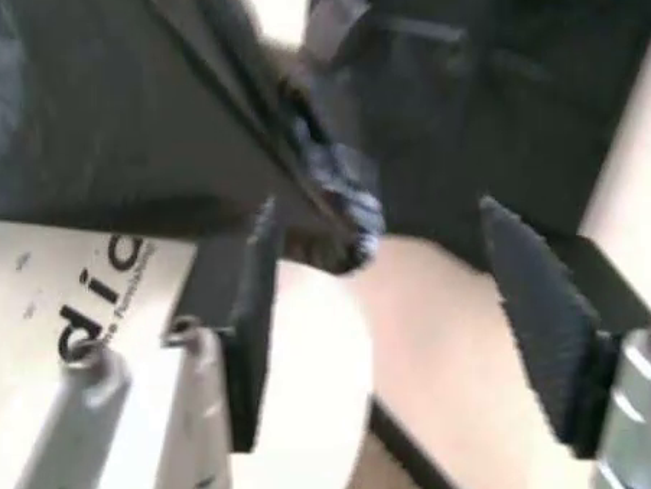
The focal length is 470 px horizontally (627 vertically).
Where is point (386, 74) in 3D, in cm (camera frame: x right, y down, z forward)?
(4.5, -9.5, 34.3)

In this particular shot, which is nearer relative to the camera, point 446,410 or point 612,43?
point 612,43

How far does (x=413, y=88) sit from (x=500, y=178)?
8.4 cm

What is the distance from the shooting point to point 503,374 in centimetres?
47.3

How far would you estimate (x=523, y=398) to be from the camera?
0.463 meters

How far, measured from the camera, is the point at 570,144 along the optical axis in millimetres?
317

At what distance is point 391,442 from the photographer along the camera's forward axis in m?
0.671

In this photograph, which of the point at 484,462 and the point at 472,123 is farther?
the point at 484,462

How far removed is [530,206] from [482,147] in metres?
0.049

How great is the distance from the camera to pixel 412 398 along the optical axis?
0.610 m

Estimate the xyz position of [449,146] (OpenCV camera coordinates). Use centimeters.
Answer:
(9.6, -5.7, 36.0)

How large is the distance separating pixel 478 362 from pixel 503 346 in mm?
40

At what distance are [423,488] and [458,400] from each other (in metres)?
0.156

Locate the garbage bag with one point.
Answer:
(160, 124)

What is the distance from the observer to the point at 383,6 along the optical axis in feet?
1.070

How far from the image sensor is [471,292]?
1.549ft

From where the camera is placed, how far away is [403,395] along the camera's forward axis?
2.044 feet

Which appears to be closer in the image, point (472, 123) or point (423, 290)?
point (472, 123)
